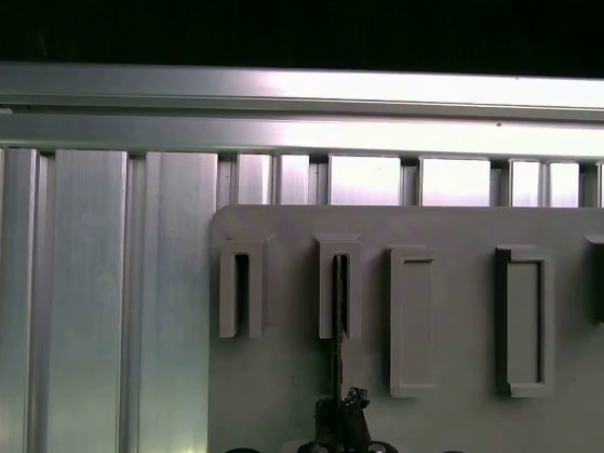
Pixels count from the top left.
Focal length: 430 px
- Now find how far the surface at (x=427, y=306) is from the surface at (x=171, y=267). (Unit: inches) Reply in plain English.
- Estimated: 4.2 inches.
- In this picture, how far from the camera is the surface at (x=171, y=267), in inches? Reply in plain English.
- 7.1 inches, roughly.
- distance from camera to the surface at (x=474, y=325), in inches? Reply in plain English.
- Its depth is about 7.0 inches.
